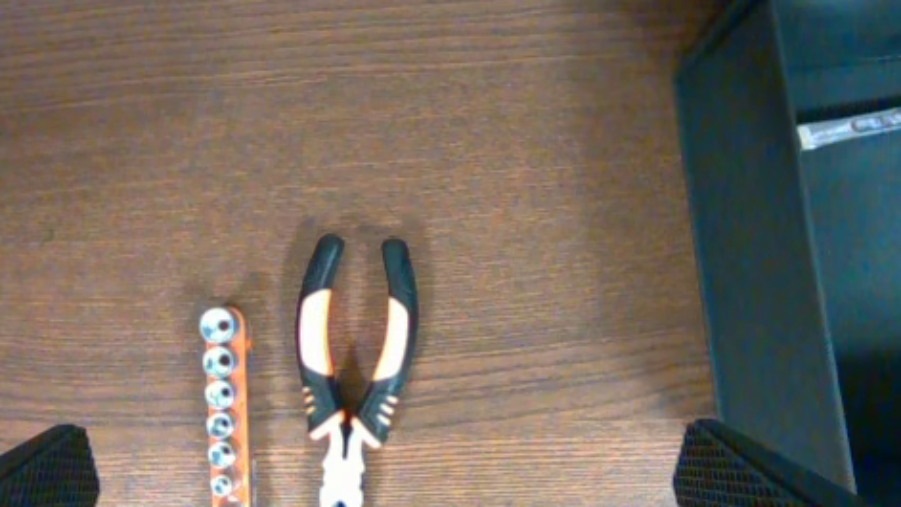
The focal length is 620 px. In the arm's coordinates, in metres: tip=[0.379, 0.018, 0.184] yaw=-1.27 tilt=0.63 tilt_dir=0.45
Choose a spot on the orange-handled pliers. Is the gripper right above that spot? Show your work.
Orange-handled pliers: pixel (352, 429)
Going straight down, the gripper lands at: (429, 378)
Gap right in the picture ≈ -0.033 m
Gap up in the picture ≈ -0.021 m
Picture right, in the arm's axes = (cos(yaw), sin(yaw)) = (cos(-1.27), sin(-1.27)) = (0.296, -0.955)
Picture up, in the arm's axes = (-sin(yaw), cos(yaw)) = (0.955, 0.296)
Move = gap right * picture right + gap up * picture up = -0.033 * (0.296, -0.955) + (-0.021) * (0.955, 0.296) = (-0.030, 0.025) m
Target = tip + move = (0.379, 0.018) + (-0.030, 0.025) = (0.349, 0.043) m
Distance to move = sqrt((-0.030)^2 + 0.025^2) = 0.039 m
Lined up (within 0.02 m)? 0.039 >= 0.02, so no
